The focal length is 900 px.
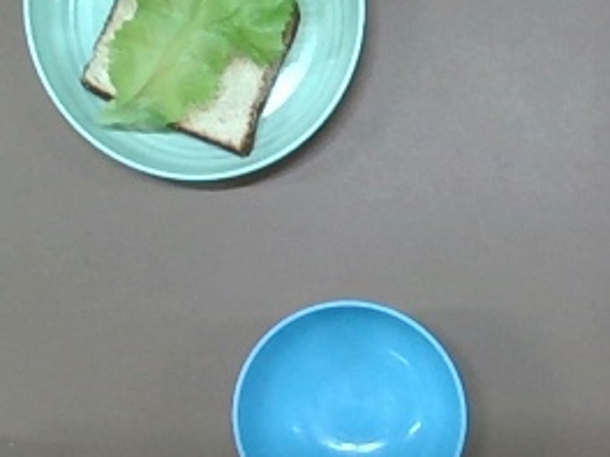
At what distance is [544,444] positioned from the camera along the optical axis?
54.2cm

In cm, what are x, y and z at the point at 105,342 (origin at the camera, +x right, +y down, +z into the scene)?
(-12.5, 7.4, 59.0)

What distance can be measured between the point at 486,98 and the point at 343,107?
88 mm

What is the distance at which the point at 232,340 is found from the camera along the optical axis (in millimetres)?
577

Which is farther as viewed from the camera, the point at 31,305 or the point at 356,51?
the point at 31,305

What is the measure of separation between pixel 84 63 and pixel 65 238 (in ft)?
0.354

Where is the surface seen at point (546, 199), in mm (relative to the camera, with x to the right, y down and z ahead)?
(150, -18, 547)

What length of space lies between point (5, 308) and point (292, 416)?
196 millimetres

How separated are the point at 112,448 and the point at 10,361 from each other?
8.5 cm

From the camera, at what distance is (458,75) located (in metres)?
0.558

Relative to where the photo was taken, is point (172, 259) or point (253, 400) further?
point (172, 259)

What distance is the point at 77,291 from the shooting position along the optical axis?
594mm

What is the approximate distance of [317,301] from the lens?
22.42 inches

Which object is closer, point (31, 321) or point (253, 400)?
point (253, 400)

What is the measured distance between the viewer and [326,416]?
0.557 meters

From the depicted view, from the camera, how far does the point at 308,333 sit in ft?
1.774

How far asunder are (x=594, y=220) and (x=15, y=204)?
1.190 feet

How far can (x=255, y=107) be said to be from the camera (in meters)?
0.563

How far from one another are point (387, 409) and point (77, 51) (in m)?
0.287

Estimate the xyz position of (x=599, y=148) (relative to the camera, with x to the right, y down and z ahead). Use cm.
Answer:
(18.2, -5.0, 54.2)

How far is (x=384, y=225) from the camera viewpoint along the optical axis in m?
0.563
